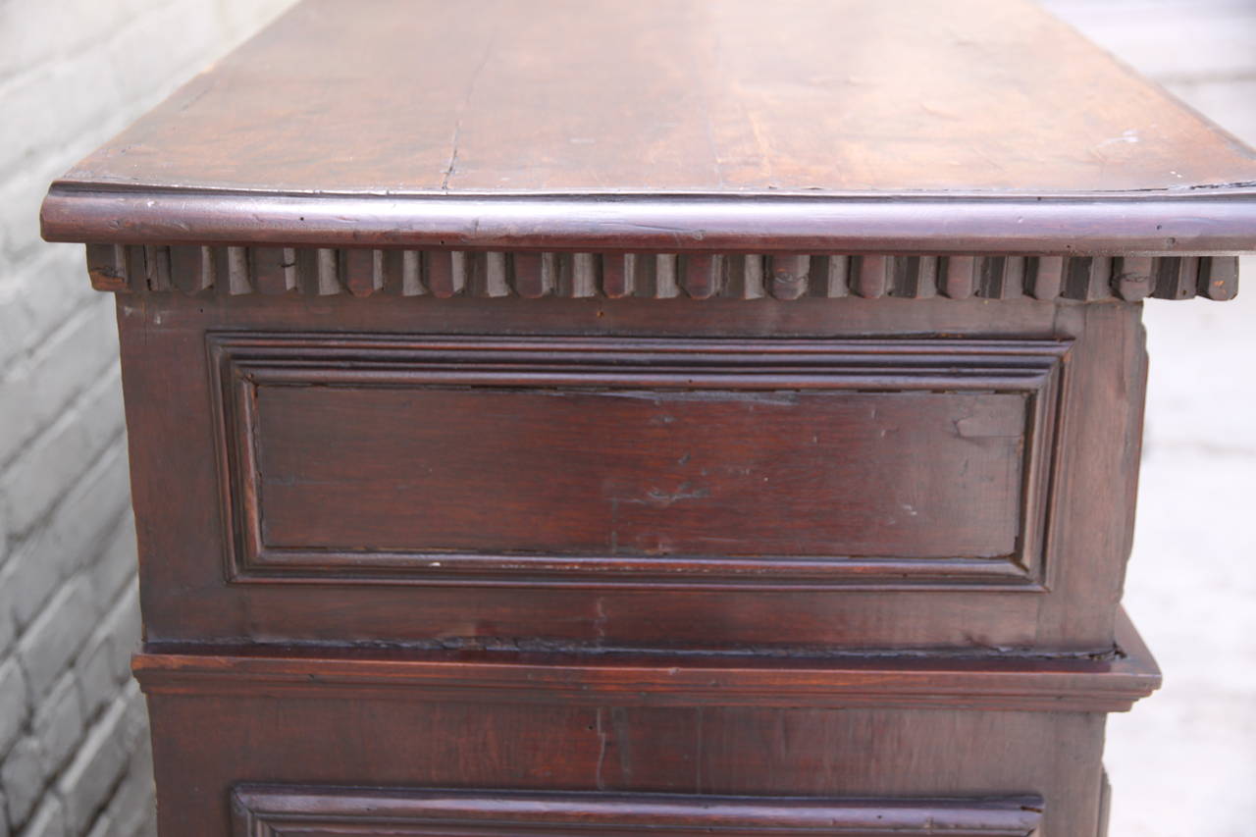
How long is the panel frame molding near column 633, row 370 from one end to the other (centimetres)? 41.5 centimetres or so.
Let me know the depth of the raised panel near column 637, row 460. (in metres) Looks like 0.948 metres.
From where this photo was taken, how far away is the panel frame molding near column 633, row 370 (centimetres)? 93.2 centimetres, roughly.
